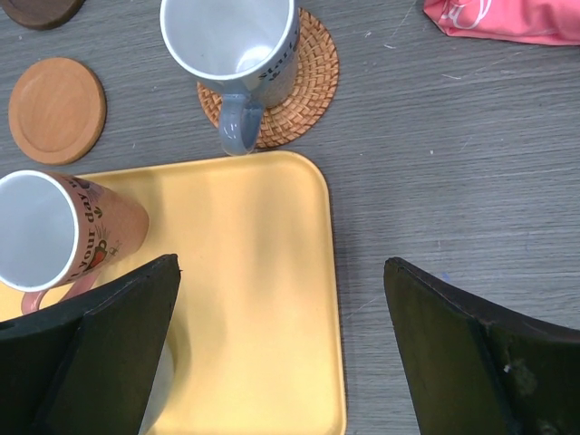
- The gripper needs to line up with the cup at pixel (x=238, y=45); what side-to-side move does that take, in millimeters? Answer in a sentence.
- The left-right offset of the cup at pixel (x=238, y=45) with respect to the end effector is 30mm left.
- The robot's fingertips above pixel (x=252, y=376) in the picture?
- Yes.
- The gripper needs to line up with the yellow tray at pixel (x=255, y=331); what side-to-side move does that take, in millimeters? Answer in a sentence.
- The left-right offset of the yellow tray at pixel (x=255, y=331) with respect to the end effector is 20mm left.
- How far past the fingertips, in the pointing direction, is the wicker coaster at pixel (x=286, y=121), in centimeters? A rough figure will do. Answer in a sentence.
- The gripper's remaining advance to be level with the wicker coaster at pixel (x=286, y=121) is 14cm.
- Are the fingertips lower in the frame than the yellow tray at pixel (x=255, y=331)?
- No.
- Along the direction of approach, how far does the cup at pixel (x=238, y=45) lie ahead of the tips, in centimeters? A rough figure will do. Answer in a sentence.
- The forward distance from the fingertips along the gripper's axis to the cup at pixel (x=238, y=45) is 17cm.
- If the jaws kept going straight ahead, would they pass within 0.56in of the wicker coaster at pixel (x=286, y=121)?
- No
